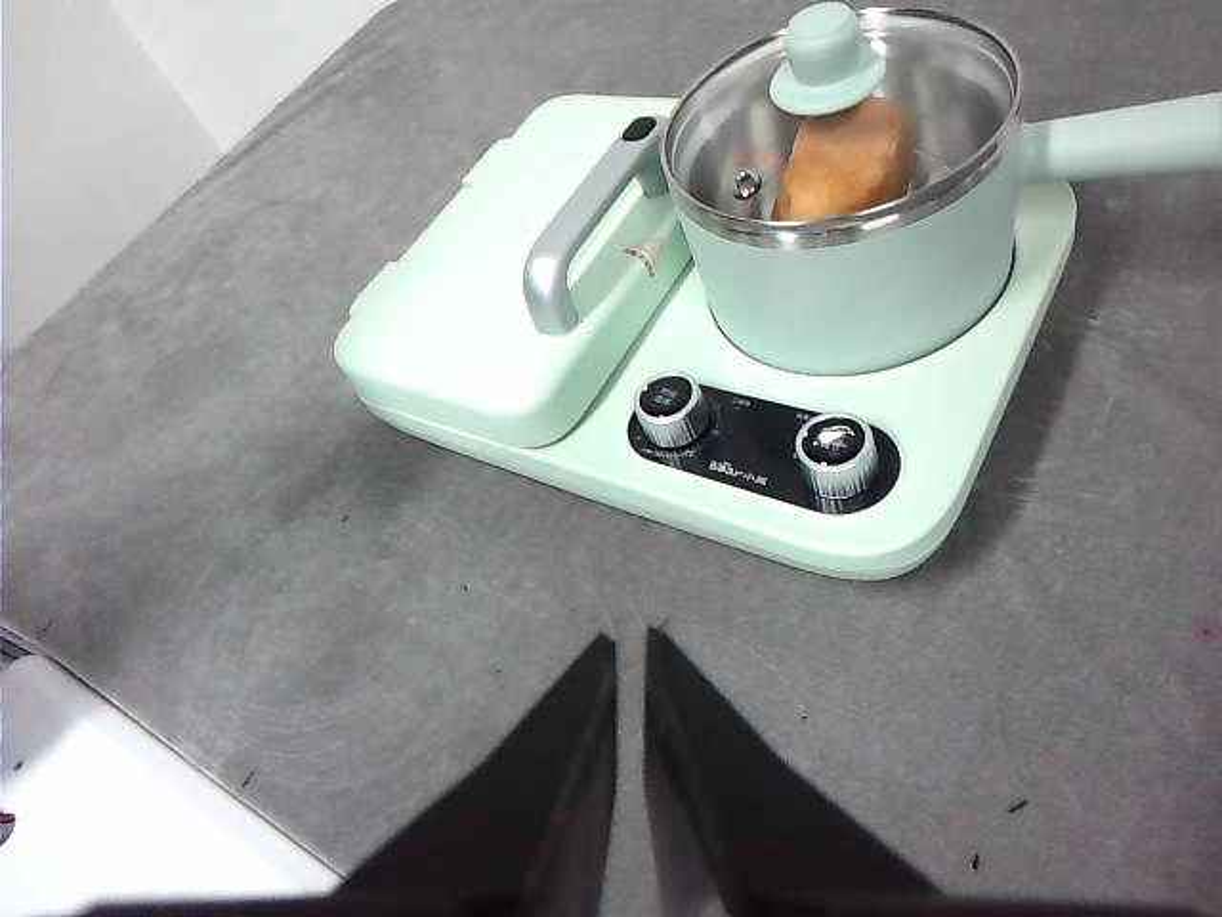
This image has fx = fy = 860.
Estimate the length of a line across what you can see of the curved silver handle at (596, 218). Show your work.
True size ≈ 12.9 cm
Endpoints: (533, 318), (660, 118)
Size in the image = √((660 − 533)² + (318 − 118)²) = 237 px
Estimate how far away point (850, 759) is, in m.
0.36
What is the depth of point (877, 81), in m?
0.36
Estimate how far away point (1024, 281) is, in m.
0.41
